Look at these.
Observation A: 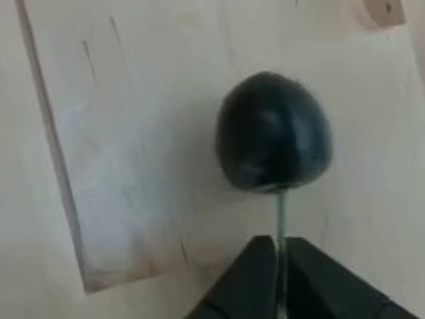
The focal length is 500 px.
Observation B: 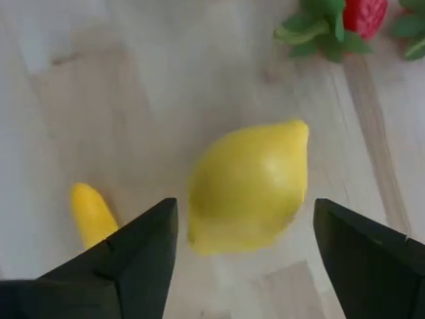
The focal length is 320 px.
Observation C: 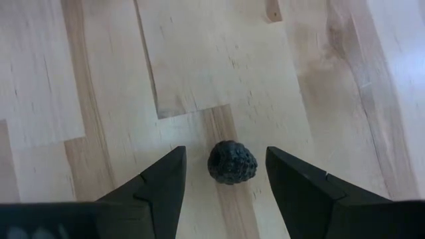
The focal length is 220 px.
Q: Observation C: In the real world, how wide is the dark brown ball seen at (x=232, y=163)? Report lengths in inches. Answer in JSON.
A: {"estimate_in": 1.0}
